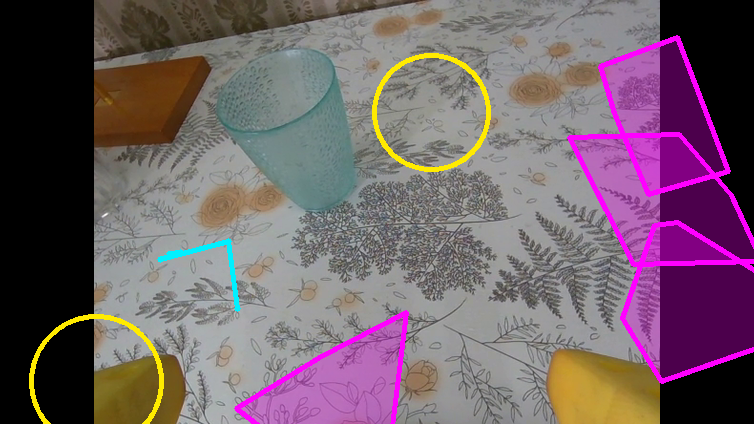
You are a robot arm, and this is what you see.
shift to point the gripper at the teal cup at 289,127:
Left 0.039 m / up 0.036 m
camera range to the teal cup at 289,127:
0.203 m
